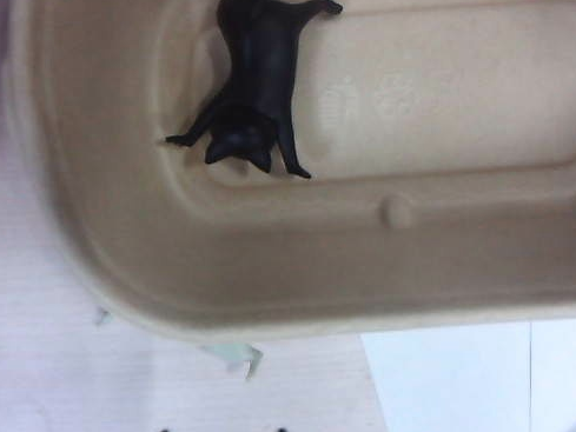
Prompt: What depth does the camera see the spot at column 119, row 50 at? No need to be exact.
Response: About 15 cm.

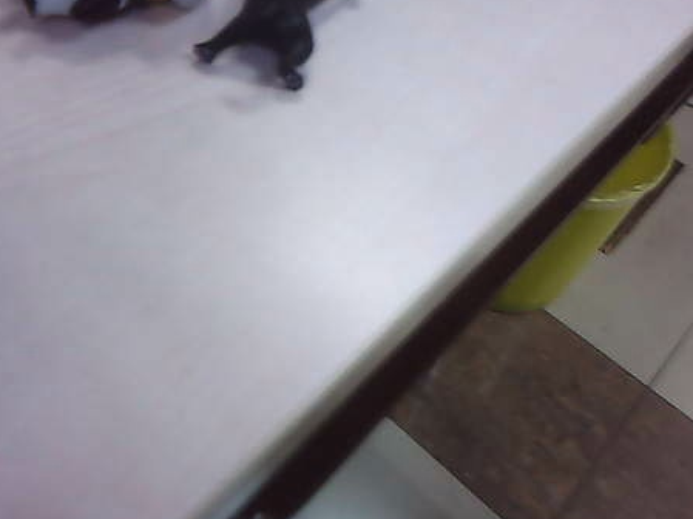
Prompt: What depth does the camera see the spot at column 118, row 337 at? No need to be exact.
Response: About 16 cm.

